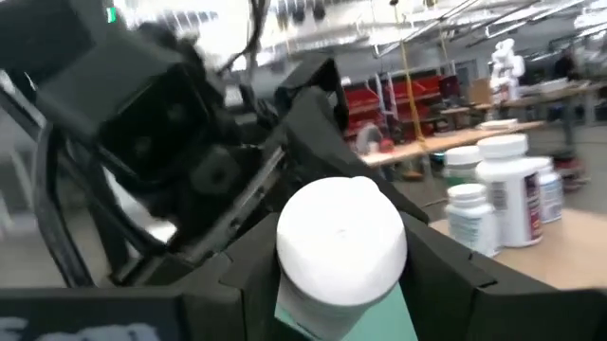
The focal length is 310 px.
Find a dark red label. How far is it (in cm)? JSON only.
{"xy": [532, 186], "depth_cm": 35.3}
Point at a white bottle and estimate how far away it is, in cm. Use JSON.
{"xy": [506, 170], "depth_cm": 35.2}
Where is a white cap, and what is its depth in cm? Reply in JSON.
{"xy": [506, 146], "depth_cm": 35.3}
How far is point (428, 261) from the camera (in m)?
0.08
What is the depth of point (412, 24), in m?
4.84
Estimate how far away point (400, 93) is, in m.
4.66
